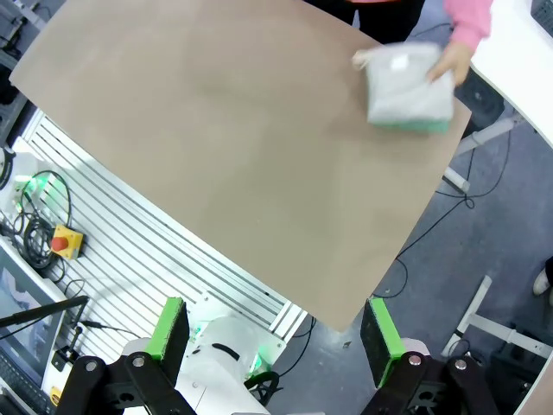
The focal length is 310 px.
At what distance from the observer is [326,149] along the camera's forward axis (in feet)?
2.046

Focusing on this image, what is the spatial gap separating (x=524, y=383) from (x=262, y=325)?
1956 mm

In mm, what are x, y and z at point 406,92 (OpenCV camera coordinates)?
(243, -233, 530)

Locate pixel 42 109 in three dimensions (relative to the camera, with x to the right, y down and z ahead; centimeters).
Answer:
(-63.2, -28.3, 63.6)

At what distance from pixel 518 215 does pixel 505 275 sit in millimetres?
366

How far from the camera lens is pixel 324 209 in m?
0.617

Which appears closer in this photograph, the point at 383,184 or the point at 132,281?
the point at 383,184

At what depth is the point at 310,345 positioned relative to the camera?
147.4 centimetres

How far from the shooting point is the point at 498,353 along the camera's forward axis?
1.388 meters

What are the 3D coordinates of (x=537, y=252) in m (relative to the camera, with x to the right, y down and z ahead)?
(1.623, 0.234, 1.473)

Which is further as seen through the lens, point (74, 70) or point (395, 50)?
point (74, 70)

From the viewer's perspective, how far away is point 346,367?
1.464 m

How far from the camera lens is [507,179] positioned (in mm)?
1503

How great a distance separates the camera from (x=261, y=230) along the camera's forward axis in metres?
0.615

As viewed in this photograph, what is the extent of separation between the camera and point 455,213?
1.499 m

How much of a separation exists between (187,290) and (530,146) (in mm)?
2096

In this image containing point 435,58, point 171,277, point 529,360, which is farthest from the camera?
point 529,360

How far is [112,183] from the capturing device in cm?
76.2

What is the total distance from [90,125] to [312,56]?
541 millimetres

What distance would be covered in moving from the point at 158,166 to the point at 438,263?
143.7 centimetres

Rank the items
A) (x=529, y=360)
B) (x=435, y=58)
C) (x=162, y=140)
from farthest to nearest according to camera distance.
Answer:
1. (x=529, y=360)
2. (x=162, y=140)
3. (x=435, y=58)

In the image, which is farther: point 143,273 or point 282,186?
point 143,273

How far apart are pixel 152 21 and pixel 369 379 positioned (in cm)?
178.3
